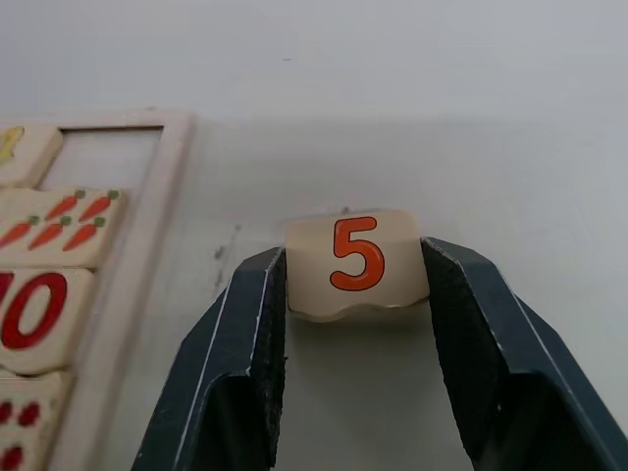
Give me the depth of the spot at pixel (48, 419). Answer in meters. 0.085
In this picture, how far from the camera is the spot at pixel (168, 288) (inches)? 4.2
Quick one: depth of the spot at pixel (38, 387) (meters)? 0.089
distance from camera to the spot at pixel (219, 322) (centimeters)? 6.6
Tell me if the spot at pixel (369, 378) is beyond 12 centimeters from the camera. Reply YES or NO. NO.
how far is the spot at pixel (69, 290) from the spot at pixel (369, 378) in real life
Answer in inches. 3.3
